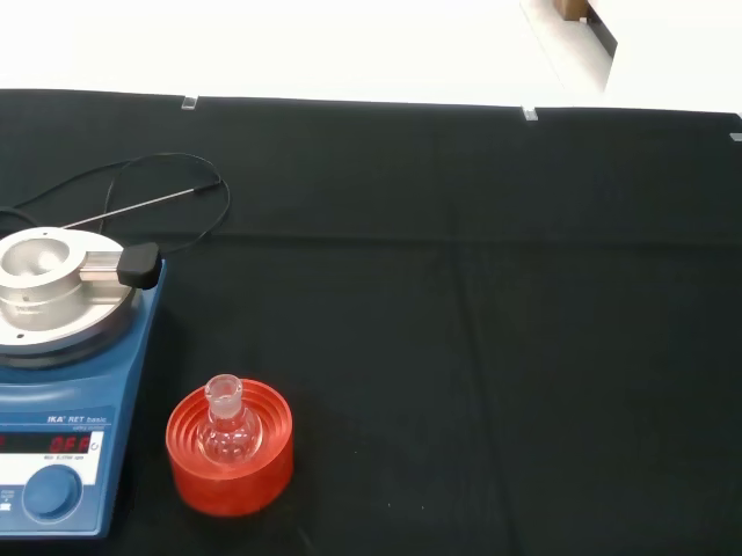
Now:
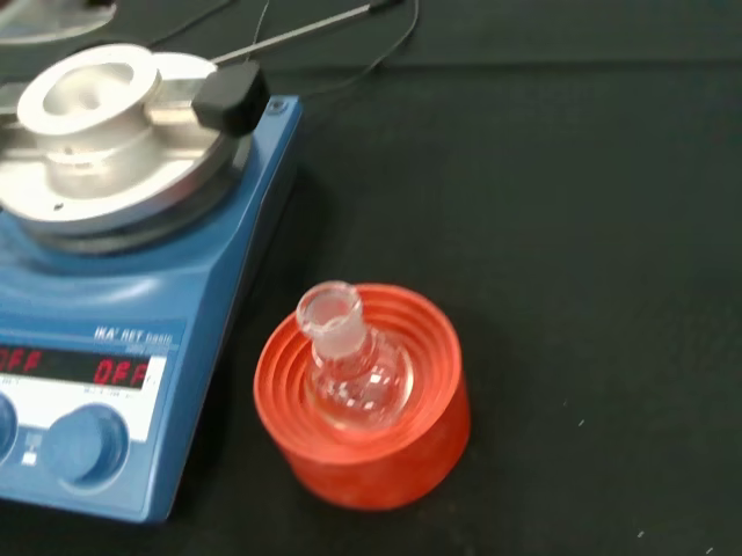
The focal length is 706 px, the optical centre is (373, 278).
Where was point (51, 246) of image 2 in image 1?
[3, 363]
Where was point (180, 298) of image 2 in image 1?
[108, 393]
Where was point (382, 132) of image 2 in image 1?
[215, 281]
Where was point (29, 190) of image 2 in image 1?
out of view
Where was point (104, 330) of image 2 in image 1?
[55, 417]
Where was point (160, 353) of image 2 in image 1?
[99, 429]
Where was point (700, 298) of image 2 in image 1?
[414, 380]
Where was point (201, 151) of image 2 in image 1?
[117, 298]
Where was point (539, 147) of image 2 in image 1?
[320, 293]
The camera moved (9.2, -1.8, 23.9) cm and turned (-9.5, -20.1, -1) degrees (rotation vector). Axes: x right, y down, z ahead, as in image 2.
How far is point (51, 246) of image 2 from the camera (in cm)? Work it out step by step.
In image 1: (3, 363)
Lens distortion: small
Corrected for the turn = (3, 363) rotated by (9.5, 20.1, 1) degrees = (281, 238)
Parallax in x = 281 - 51 = 230 px
Pixels from centre = 281 - 373 = -92 px
Depth = (focal length × move right - pixels from centre × move ahead) / parallax = (706 × 9.2 - (-92) × 23.9) / 230 = (6495.2 - (-2198.8)) / 230 = 8694 / 230 = 37.8 cm
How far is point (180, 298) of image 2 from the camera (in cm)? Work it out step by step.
In image 1: (108, 393)
Lens distortion: small
Corrected for the turn = (108, 393) rotated by (9.5, 20.1, 1) degrees = (368, 268)
Parallax in x = 368 - 180 = 188 px
Pixels from centre = 368 - 373 = -5 px
Depth = (focal length × move right - pixels from centre × move ahead) / parallax = (706 × 9.2 - (-5) × 23.9) / 188 = (6495.2 - (-119.5)) / 188 = 6614.7 / 188 = 35.2 cm
